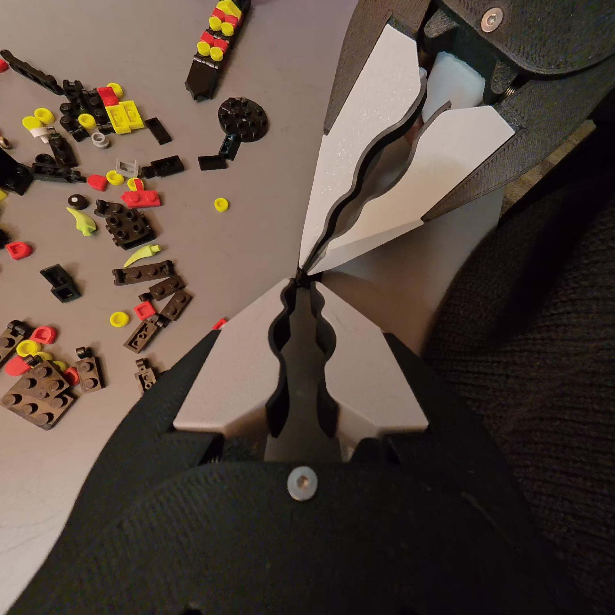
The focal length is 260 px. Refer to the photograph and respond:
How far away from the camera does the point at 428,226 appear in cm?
19.1

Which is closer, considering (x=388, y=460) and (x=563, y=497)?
(x=388, y=460)

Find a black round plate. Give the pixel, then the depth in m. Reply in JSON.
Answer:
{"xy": [242, 119], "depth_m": 0.171}

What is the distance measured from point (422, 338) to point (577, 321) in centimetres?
7.3

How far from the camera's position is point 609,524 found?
4.13 inches

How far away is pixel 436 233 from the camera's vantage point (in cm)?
19.1

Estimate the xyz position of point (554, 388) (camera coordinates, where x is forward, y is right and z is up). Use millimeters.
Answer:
(114, 109, -36)

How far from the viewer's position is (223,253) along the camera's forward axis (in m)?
0.153

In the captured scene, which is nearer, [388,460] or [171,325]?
[388,460]

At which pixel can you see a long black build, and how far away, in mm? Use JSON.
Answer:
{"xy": [213, 50], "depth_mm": 168}

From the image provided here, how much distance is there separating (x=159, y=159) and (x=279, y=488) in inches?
6.96

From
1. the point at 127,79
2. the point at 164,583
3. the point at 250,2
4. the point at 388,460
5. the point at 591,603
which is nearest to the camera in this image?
the point at 164,583

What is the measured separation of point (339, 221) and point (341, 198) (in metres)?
0.055

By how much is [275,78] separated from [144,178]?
12.1 cm

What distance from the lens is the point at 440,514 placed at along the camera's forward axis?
4.6 cm

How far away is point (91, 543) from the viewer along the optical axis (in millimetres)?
46

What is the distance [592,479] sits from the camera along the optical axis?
0.356 feet

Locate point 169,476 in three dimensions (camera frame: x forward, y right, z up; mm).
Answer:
(55, -29, -36)

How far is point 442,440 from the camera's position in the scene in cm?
6.1
